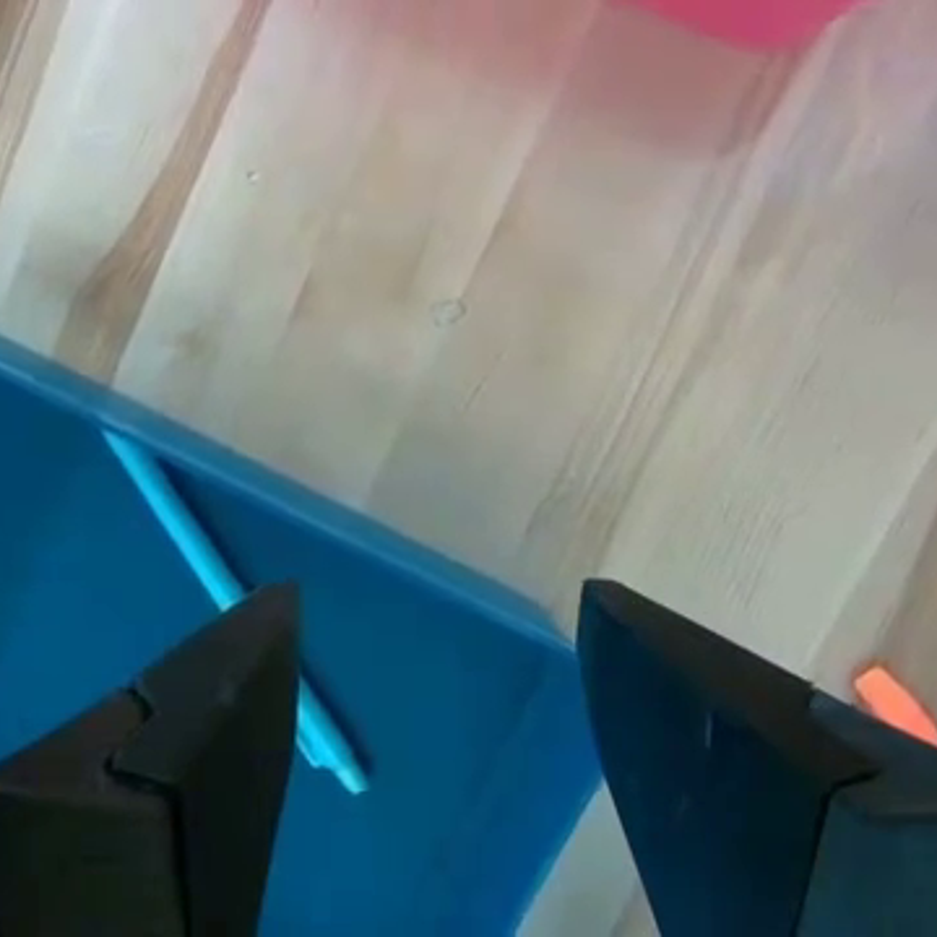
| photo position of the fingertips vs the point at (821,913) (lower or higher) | higher |
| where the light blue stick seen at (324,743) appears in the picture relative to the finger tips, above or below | below |
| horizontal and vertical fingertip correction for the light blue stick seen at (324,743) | left: 26mm; down: 104mm |
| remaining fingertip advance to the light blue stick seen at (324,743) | 111mm |
